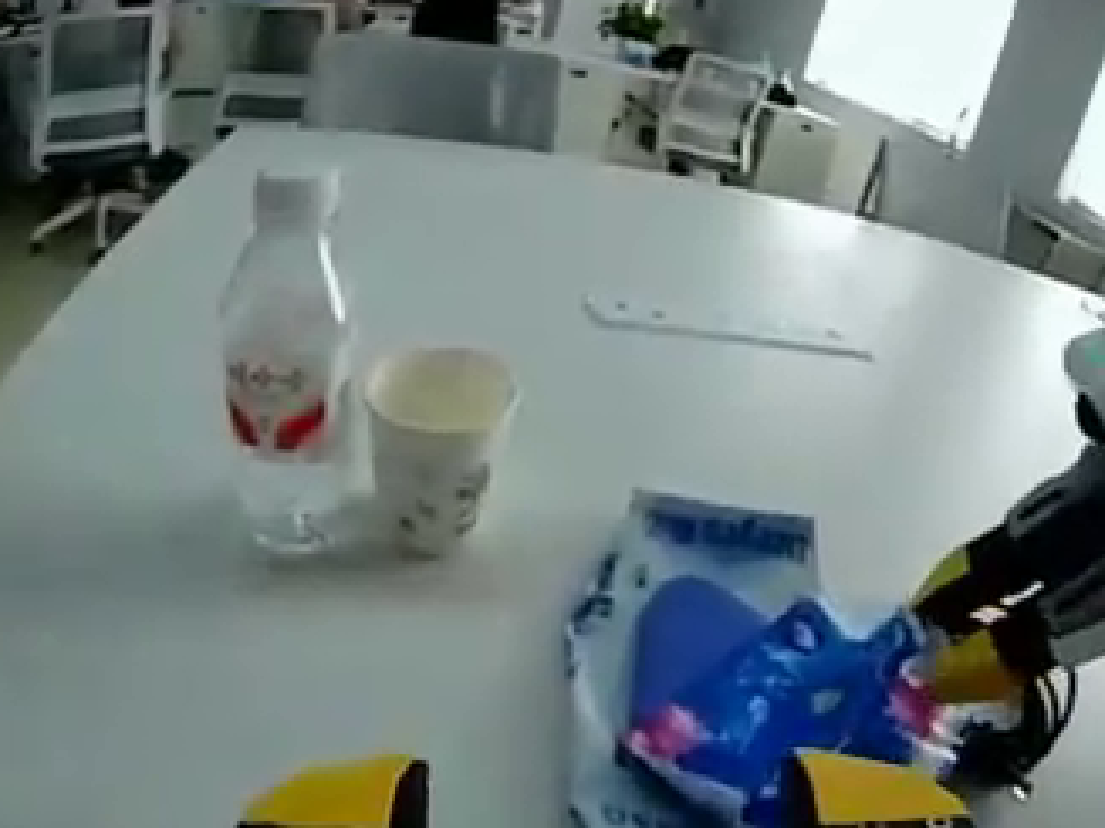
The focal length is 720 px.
How much does the cup seen at (x=437, y=403) measure along its longest side? No need to be exact. -> ~10 centimetres.
How wide do my fingers need to spread to hold the cup seen at (x=437, y=403)? No need to be exact. -> ~5 centimetres.
Tell me the distance from the camera to the cup seen at (x=437, y=403). No need to be exact. -> ~32 centimetres.
